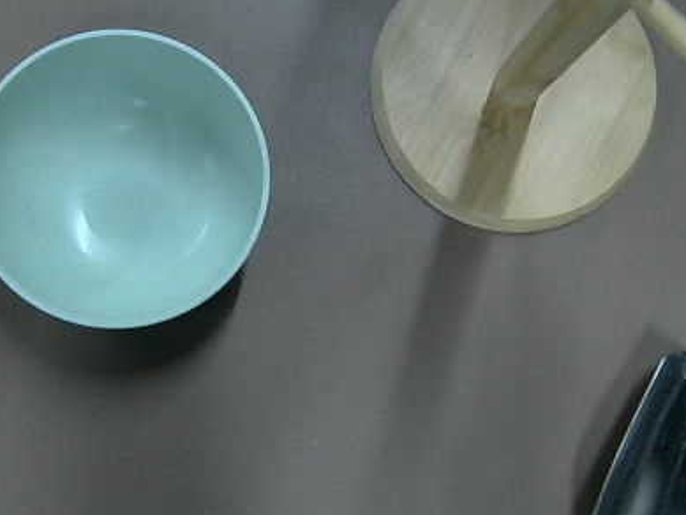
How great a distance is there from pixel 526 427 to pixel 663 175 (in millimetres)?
152

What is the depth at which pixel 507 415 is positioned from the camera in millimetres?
417

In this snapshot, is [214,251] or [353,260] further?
[353,260]

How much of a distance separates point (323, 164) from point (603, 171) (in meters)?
0.144

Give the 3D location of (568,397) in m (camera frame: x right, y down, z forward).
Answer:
(0.116, 0.072, 0.421)

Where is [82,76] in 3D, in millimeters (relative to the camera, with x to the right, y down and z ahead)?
(-122, -84, 380)

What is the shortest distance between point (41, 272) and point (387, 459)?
191mm

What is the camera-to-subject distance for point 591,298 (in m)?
0.429

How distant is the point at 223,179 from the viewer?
0.393 meters

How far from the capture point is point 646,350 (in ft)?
1.404

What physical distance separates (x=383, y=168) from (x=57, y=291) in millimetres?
174

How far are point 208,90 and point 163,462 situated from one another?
0.598 ft

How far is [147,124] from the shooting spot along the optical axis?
15.92 inches

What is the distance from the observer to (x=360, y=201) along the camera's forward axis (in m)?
0.424

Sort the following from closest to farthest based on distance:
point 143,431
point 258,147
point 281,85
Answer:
point 258,147
point 143,431
point 281,85

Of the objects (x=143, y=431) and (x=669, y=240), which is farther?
(x=669, y=240)

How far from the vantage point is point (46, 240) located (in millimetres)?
387

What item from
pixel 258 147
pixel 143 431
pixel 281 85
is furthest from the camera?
pixel 281 85

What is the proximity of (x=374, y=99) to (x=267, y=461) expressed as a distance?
0.632ft

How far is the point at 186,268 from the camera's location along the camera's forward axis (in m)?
0.390

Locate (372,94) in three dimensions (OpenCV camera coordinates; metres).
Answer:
(0.015, -0.084, 0.427)

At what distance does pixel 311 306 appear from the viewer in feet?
1.360
